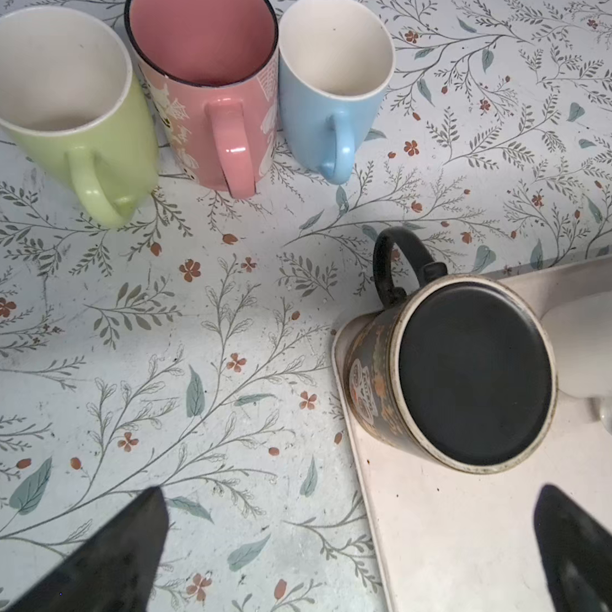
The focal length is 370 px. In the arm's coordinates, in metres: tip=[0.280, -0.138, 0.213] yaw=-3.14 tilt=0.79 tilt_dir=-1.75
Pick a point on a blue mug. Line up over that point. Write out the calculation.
Blue mug: at (336, 43)
Where the gripper would land: (297, 452)
Error right in the image ≈ 0.014 m
Error up in the image ≈ 0.286 m
Image right, in the arm's axes = (cos(yaw), sin(yaw)) = (cos(-3.14), sin(-3.14)) = (-1.000, -0.002)
Image up, in the arm's axes = (-sin(yaw), cos(yaw)) = (0.002, -1.000)
Move = error right * image right + error up * image up = 0.014 * (-1.000, -0.002) + 0.286 * (0.002, -1.000) = (-0.013, -0.286) m
New position = tip + move = (0.280, -0.138) + (-0.013, -0.286) = (0.267, -0.424) m
Distance to move = sqrt((-0.013)^2 + (-0.286)^2) = 0.286 m
Already lined up (within 0.02 m)? 0.286 >= 0.02, so no
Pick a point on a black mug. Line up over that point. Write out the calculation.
Black mug: at (450, 365)
Where the gripper would land: (297, 452)
Error right in the image ≈ 0.074 m
Error up in the image ≈ 0.048 m
Image right, in the arm's axes = (cos(yaw), sin(yaw)) = (cos(-3.14), sin(-3.14)) = (-1.000, -0.002)
Image up, in the arm's axes = (-sin(yaw), cos(yaw)) = (0.002, -1.000)
Move = error right * image right + error up * image up = 0.074 * (-1.000, -0.002) + 0.048 * (0.002, -1.000) = (-0.074, -0.048) m
New position = tip + move = (0.280, -0.138) + (-0.074, -0.048) = (0.206, -0.186) m
Distance to move = sqrt((-0.074)^2 + (-0.048)^2) = 0.088 m
Already lined up (within 0.02 m)? 0.088 >= 0.02, so no
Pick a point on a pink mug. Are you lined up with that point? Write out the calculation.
Pink mug: at (200, 16)
Where the gripper would land: (297, 452)
Error right in the image ≈ -0.083 m
Error up in the image ≈ 0.268 m
Image right, in the arm's axes = (cos(yaw), sin(yaw)) = (cos(-3.14), sin(-3.14)) = (-1.000, -0.002)
Image up, in the arm's axes = (-sin(yaw), cos(yaw)) = (0.002, -1.000)
Move = error right * image right + error up * image up = -0.083 * (-1.000, -0.002) + 0.268 * (0.002, -1.000) = (0.084, -0.268) m
New position = tip + move = (0.280, -0.138) + (0.084, -0.268) = (0.364, -0.406) m
Distance to move = sqrt(0.084^2 + (-0.268)^2) = 0.281 m
Lined up (within 0.02 m)? 0.281 >= 0.02, so no
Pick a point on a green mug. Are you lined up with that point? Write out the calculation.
Green mug: at (53, 82)
Where the gripper would land: (297, 452)
Error right in the image ≈ -0.176 m
Error up in the image ≈ 0.223 m
Image right, in the arm's axes = (cos(yaw), sin(yaw)) = (cos(-3.14), sin(-3.14)) = (-1.000, -0.002)
Image up, in the arm's axes = (-sin(yaw), cos(yaw)) = (0.002, -1.000)
Move = error right * image right + error up * image up = -0.176 * (-1.000, -0.002) + 0.223 * (0.002, -1.000) = (0.176, -0.223) m
New position = tip + move = (0.280, -0.138) + (0.176, -0.223) = (0.456, -0.361) m
Distance to move = sqrt(0.176^2 + (-0.223)^2) = 0.284 m
Lined up (within 0.02 m)? 0.284 >= 0.02, so no
